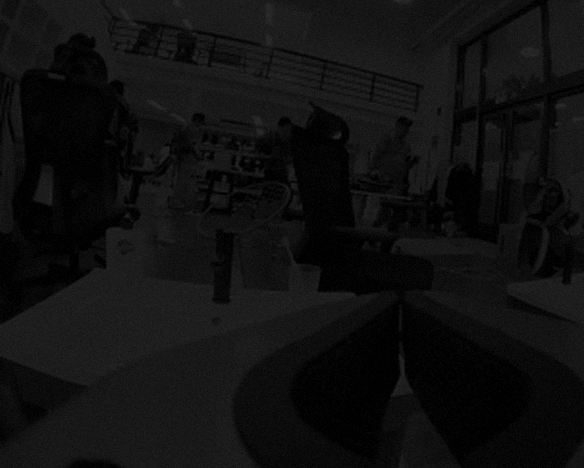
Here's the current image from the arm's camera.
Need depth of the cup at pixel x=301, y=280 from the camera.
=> 75 cm.
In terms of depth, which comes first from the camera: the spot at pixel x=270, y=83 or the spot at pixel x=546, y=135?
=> The spot at pixel x=546, y=135.
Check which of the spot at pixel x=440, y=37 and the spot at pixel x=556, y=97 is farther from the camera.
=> The spot at pixel x=440, y=37.
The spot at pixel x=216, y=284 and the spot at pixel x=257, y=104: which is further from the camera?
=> The spot at pixel x=257, y=104.
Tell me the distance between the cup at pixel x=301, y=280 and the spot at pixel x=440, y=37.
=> 692 cm.
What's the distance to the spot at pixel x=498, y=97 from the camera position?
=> 391 cm.
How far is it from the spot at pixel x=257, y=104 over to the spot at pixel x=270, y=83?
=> 57 cm.
